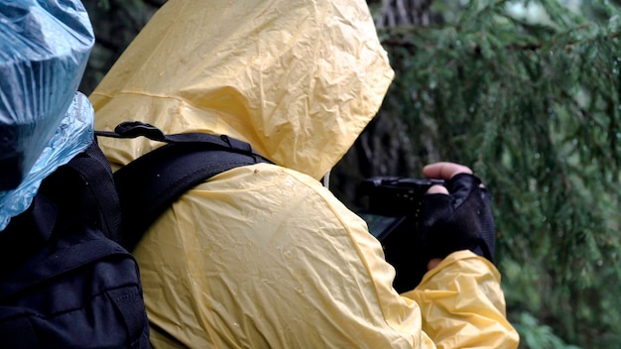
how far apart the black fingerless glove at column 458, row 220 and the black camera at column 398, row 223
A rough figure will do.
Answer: roughly 0.07 m
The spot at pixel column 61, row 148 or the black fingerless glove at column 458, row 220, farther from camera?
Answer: the black fingerless glove at column 458, row 220
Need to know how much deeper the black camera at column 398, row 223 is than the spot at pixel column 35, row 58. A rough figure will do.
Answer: roughly 0.41 m
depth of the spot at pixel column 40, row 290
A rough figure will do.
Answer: roughly 0.85 m
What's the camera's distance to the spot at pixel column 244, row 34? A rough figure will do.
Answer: roughly 1.10 m
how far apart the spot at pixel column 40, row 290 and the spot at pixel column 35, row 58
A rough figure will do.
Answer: roughly 0.19 m
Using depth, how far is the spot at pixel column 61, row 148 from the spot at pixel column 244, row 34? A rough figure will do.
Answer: roughly 0.28 m
